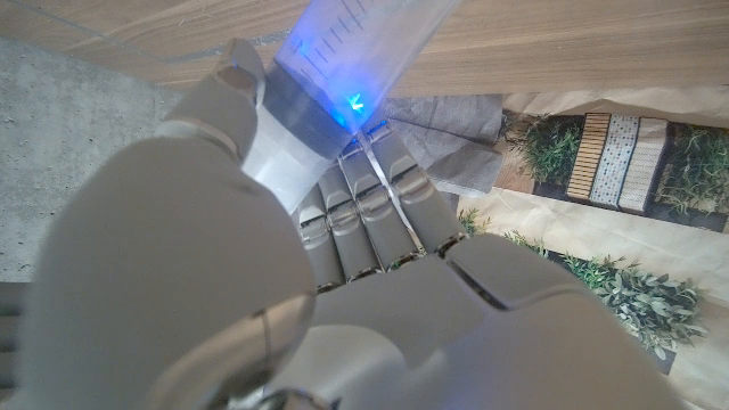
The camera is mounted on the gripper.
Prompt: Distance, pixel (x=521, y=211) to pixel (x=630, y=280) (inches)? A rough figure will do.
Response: About 6 inches, straight-line.

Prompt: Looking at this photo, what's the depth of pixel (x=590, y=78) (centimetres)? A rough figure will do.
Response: Roughly 35 centimetres.

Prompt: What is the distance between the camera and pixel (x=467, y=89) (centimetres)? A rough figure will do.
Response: Its depth is about 44 centimetres.

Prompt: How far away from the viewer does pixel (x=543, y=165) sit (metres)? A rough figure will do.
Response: The depth is 0.40 metres.

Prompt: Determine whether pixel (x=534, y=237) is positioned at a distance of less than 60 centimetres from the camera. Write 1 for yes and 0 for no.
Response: 1

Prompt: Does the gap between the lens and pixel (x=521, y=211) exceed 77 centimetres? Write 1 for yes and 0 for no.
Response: 0

